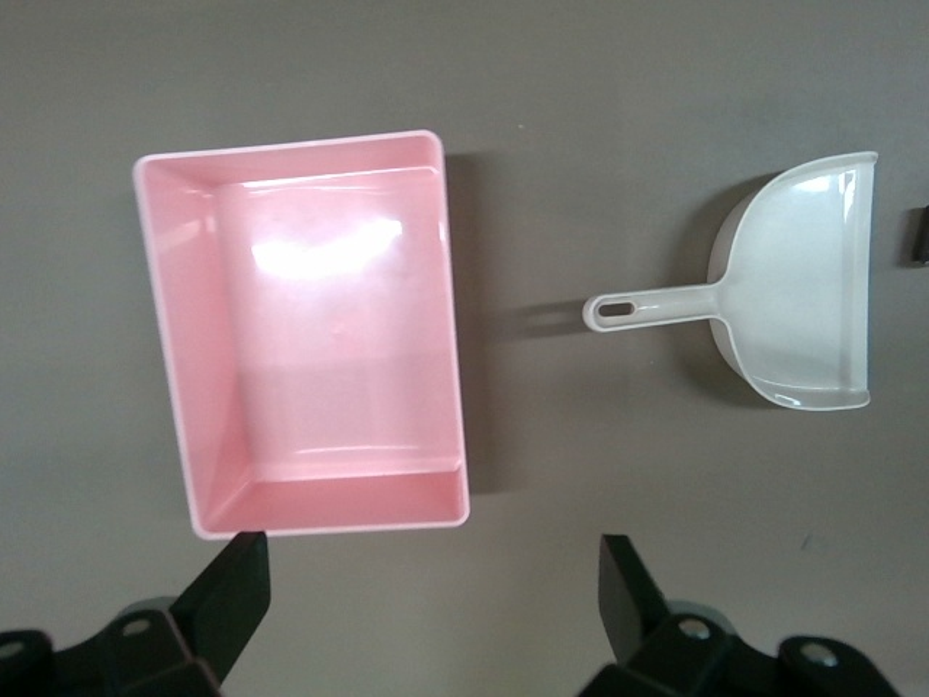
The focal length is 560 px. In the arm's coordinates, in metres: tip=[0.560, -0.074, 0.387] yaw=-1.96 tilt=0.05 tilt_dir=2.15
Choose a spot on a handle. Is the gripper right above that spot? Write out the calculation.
Handle: pixel (665, 305)
Where the gripper would land: (470, 366)
Gap right in the picture ≈ 0.167 m
Gap up in the picture ≈ 0.060 m
Picture right, in the arm's axes = (cos(yaw), sin(yaw)) = (cos(-1.96), sin(-1.96)) = (-0.379, -0.925)
Picture up, in the arm's axes = (-sin(yaw), cos(yaw)) = (0.925, -0.379)
Move = gap right × picture right + gap up × picture up = 0.167 × (-0.379, -0.925) + 0.060 × (0.925, -0.379) = (-0.008, -0.177) m
Target = tip + move = (0.560, -0.074) + (-0.008, -0.177) = (0.552, -0.251) m
Length of the move = √((-0.008)² + (-0.177)²) = 0.177 m
Lined up (within 0.02 m)? 0.177 ≥ 0.02, so no
